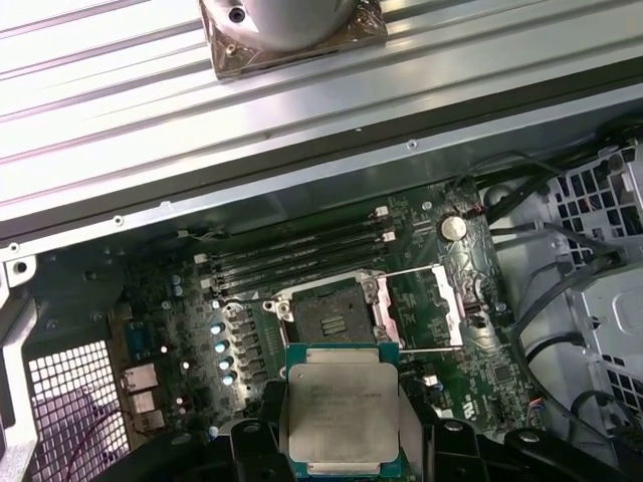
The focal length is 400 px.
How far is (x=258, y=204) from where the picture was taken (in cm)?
25.7

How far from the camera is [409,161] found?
0.618 ft

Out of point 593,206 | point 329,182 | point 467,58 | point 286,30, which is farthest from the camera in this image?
point 467,58

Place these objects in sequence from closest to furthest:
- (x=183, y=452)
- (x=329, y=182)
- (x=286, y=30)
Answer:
1. (x=183, y=452)
2. (x=329, y=182)
3. (x=286, y=30)

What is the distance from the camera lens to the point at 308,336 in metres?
0.32

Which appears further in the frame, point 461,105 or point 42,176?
point 42,176

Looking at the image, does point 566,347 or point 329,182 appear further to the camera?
point 566,347

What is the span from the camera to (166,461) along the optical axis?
0.10 metres

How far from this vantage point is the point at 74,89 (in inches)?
14.43

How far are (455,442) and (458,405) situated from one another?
0.772 ft

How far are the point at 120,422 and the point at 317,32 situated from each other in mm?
343

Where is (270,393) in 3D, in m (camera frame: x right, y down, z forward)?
(-0.018, 0.054, 0.145)

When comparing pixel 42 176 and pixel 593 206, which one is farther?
pixel 42 176

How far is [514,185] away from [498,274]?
0.270 ft

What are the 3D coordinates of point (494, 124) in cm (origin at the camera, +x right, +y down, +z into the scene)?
(8.0, -5.5, 18.0)

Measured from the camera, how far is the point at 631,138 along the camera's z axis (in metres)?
0.25

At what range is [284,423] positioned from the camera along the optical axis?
13.8 cm

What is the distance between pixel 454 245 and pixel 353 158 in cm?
17.7

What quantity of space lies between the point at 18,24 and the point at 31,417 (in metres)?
0.37

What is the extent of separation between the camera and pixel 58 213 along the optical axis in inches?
7.18

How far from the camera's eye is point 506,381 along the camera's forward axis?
1.039 feet

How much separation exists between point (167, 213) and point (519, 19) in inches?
14.11

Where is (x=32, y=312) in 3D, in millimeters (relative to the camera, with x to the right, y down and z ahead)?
(-142, 33, 195)
